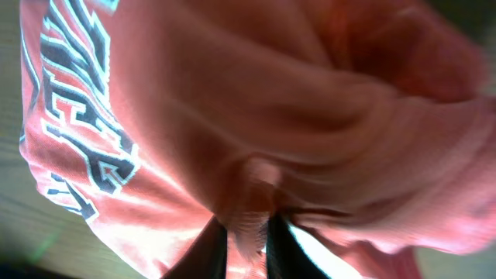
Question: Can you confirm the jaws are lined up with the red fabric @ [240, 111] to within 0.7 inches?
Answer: No

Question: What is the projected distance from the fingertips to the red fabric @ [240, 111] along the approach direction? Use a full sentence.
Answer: The remaining forward travel before the fingers are even with the red fabric @ [240, 111] is 24 millimetres.

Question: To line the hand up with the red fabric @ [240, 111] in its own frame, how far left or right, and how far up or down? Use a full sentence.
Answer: The alignment correction needed for the red fabric @ [240, 111] in the gripper's frame is 2 millimetres left and 39 millimetres up.

